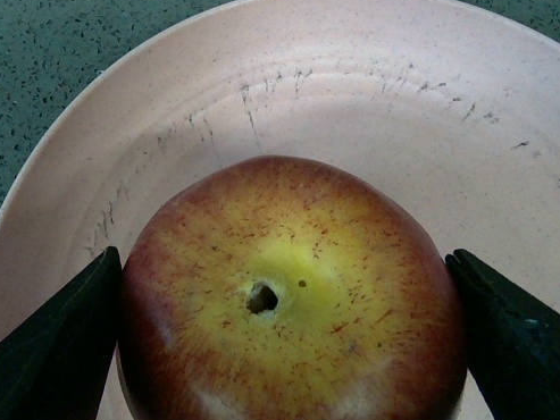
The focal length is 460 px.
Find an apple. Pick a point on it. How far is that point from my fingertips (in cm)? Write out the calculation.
Where the fingertips would meet: pixel (278, 266), depth ≈ 10.2 cm
Apple: pixel (291, 307), depth ≈ 7.8 cm
Ahead = object depth - fingertip depth = 7.8 - 10.2 = -2.4 cm
Right of the fingertips ≈ 0.0 cm
Down from the fingertips ≈ 0.2 cm
Distance = sqrt(ahead^2 + right^2 + down^2) = sqrt((-2.4)^2 + 0.0^2 + 0.2^2) = 2.4 cm
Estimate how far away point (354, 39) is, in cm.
17.0
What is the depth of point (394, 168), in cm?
16.3
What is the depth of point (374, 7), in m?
0.165
